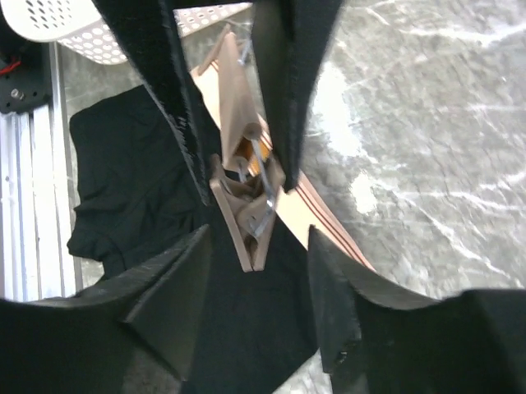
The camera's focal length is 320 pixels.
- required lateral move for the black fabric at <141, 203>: Left.
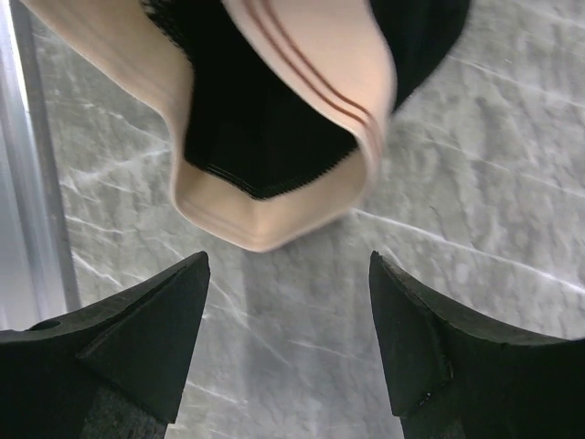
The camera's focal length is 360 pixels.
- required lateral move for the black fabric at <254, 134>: Left.
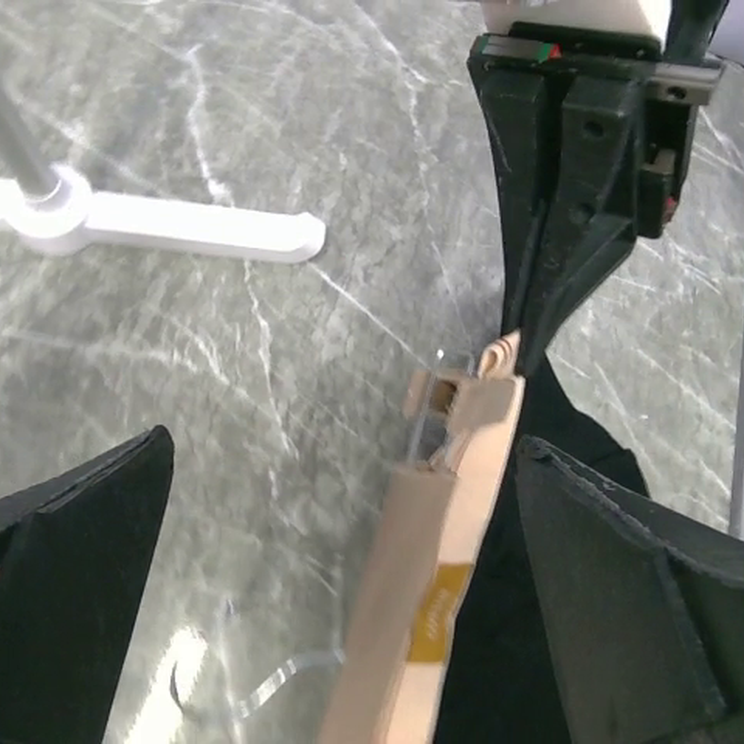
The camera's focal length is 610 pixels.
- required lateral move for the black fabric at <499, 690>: Right.
